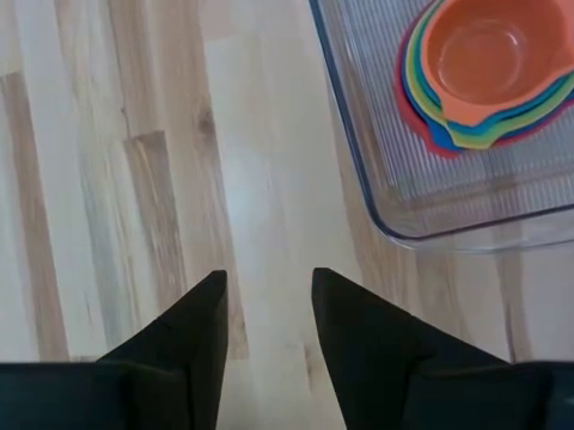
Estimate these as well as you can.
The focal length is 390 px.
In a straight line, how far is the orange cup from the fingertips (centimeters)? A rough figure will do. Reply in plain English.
About 17 centimetres from the orange cup.
